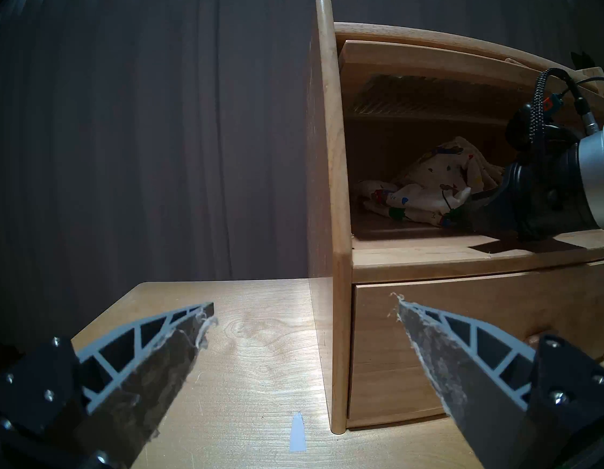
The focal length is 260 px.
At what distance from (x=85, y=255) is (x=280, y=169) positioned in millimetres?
976

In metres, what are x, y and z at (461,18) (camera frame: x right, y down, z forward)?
(0.683, -0.933, 0.912)

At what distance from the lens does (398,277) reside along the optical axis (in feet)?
0.62

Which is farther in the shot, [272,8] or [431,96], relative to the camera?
[272,8]

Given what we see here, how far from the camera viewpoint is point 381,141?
1.669ft

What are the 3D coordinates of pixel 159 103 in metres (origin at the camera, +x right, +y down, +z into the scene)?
(-0.566, -0.515, 0.965)

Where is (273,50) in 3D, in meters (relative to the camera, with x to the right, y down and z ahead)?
(-0.113, -0.718, 0.952)

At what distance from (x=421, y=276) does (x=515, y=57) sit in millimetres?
264

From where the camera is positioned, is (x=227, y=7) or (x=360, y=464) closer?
(x=360, y=464)

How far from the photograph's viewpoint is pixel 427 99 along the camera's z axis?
0.944 ft

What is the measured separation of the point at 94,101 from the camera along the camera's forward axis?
94.0cm

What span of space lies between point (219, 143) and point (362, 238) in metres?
0.94

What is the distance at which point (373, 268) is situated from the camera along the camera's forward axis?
0.611 feet

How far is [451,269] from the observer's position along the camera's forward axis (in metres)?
0.19

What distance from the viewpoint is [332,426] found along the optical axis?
0.23m

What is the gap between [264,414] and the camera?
25.2 cm

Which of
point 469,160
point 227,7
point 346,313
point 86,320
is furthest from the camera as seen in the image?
point 86,320

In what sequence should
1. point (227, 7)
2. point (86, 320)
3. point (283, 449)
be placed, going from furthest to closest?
point (86, 320), point (227, 7), point (283, 449)

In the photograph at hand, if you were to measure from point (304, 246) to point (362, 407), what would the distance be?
0.91m

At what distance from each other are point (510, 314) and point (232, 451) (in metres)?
0.28

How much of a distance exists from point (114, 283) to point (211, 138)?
0.80 metres

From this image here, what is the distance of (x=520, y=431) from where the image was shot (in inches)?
1.73

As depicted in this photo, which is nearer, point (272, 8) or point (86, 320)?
point (272, 8)
